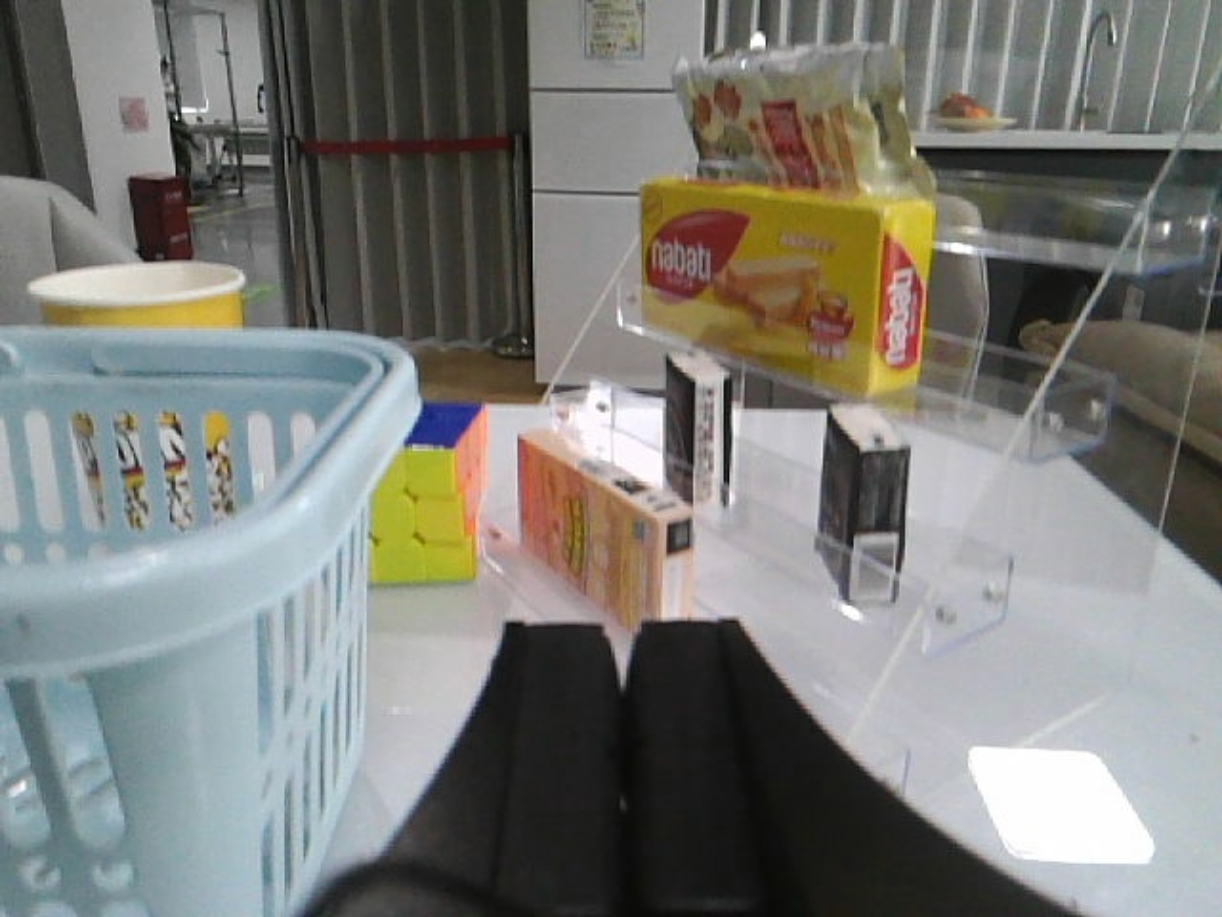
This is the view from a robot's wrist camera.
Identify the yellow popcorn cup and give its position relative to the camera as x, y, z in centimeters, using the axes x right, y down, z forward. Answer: (-26.7, -7.5, 52.8)
